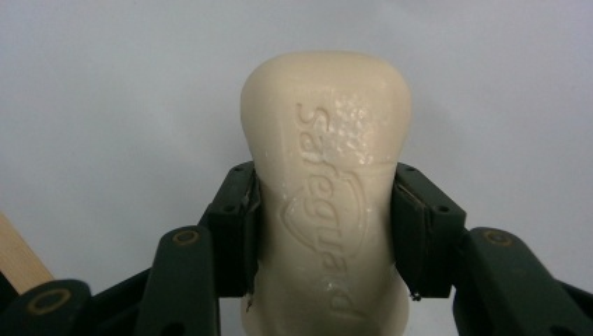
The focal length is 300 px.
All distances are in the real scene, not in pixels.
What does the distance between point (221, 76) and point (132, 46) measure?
0.054m

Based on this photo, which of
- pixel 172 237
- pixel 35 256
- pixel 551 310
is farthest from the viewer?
pixel 35 256

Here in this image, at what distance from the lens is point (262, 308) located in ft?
0.282

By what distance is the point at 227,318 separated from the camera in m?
0.160

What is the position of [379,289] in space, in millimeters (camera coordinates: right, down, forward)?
(22, 32, 81)

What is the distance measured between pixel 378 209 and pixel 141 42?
6.49 inches

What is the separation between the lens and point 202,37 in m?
0.173

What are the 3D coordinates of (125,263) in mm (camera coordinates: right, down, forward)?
(-91, 51, 161)

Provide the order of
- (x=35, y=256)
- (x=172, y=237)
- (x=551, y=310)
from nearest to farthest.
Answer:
(x=551, y=310)
(x=172, y=237)
(x=35, y=256)

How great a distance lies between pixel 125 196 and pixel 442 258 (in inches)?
6.21

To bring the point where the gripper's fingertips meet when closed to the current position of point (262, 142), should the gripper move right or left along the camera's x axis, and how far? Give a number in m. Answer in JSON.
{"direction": "left", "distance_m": 0.018}

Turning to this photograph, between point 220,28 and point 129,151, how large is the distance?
0.086 meters

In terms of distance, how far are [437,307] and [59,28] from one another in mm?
262

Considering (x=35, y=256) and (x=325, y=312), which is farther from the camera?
(x=35, y=256)

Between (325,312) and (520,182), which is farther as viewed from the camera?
(520,182)

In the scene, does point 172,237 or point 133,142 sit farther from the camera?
point 133,142

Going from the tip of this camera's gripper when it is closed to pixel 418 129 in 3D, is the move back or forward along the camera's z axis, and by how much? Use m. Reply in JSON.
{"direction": "forward", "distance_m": 0.059}

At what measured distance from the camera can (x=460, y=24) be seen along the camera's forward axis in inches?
7.01

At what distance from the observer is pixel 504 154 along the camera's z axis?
17.2 centimetres

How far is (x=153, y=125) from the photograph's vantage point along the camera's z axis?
168 millimetres

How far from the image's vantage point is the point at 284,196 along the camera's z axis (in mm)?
79

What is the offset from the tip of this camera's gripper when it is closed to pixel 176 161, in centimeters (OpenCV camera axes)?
(-7.4, -1.2, 5.5)

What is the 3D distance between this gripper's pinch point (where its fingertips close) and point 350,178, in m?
0.035

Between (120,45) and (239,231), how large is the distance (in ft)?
0.514

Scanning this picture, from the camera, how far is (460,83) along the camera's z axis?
0.574 feet

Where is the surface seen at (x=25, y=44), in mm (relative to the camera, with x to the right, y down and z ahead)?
(-152, -70, 170)

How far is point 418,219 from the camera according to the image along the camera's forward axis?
0.074 m
